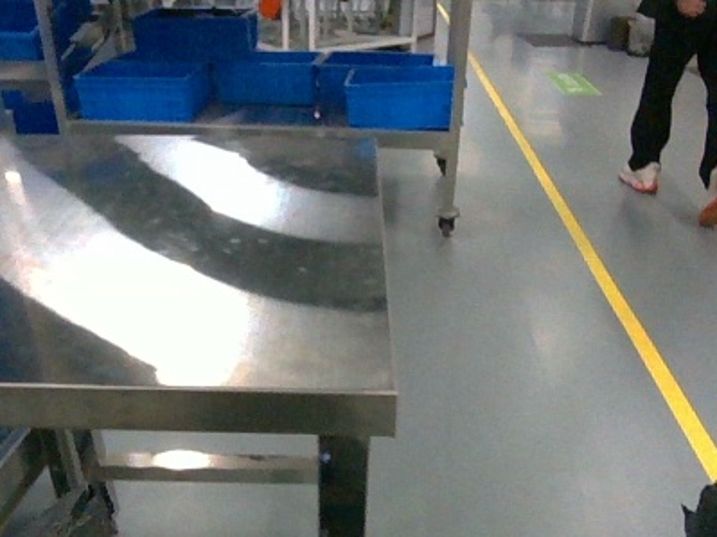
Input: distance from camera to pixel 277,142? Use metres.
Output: Pixel 277,142 appears at a camera distance of 1.000 m.
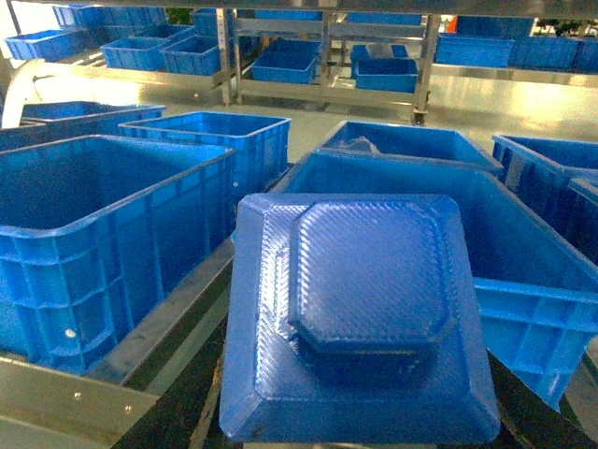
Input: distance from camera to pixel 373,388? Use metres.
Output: Pixel 373,388 appears at a camera distance of 0.060 m.
